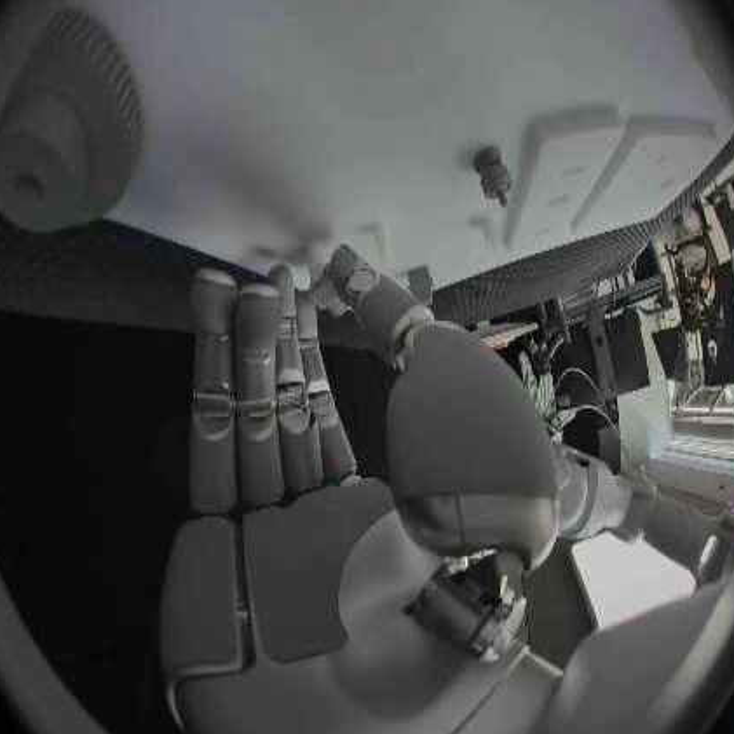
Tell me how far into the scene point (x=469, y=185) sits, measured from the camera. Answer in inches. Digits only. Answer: 3.9
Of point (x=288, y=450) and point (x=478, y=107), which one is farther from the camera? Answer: point (x=288, y=450)
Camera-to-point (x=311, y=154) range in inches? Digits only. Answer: 2.7
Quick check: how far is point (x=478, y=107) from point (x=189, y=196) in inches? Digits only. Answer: 4.4
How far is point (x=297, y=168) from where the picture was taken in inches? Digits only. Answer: 2.9
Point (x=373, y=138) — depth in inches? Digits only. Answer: 2.7
